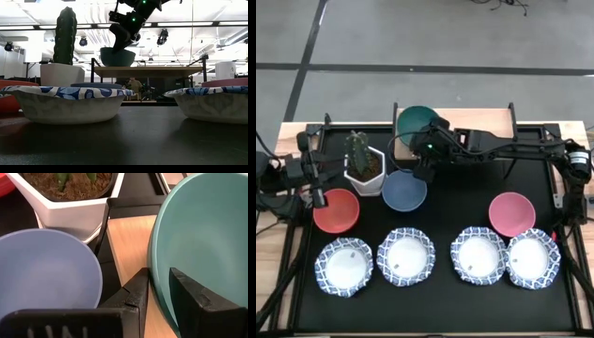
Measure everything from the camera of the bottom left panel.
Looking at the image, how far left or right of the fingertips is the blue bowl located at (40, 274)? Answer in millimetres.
left 173

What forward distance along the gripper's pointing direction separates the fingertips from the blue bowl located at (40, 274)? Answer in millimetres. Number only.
116

